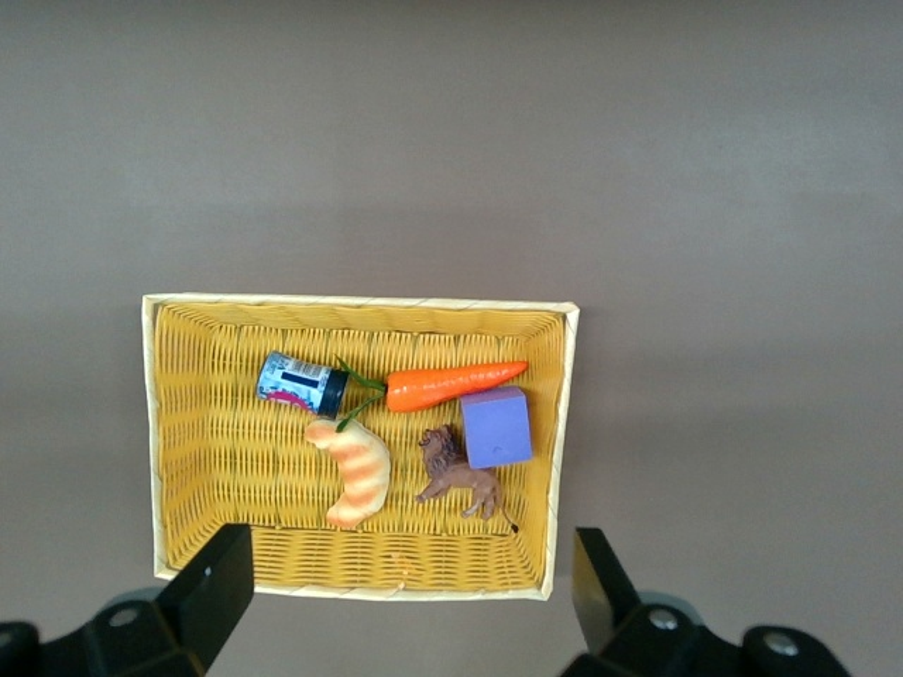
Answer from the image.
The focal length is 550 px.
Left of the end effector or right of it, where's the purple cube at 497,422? right
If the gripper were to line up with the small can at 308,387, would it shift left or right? left
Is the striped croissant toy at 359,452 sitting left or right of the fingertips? left
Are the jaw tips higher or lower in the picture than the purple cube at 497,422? lower
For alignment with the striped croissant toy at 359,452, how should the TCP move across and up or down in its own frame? 3 inches left, 4 inches down
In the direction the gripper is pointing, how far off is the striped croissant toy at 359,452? 14 inches
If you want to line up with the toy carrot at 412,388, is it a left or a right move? left
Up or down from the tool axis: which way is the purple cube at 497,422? down
